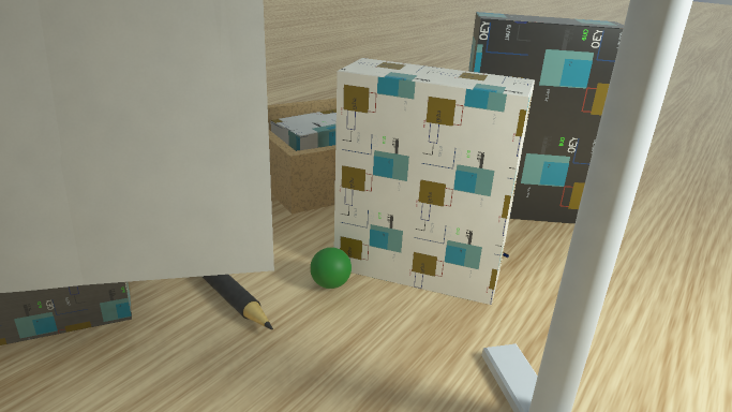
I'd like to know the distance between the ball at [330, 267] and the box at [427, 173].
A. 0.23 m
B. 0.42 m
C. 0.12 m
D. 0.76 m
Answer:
C
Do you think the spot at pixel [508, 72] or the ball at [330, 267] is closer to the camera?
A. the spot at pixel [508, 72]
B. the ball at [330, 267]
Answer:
B
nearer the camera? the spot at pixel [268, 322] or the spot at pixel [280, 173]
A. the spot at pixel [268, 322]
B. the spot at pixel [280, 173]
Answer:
A
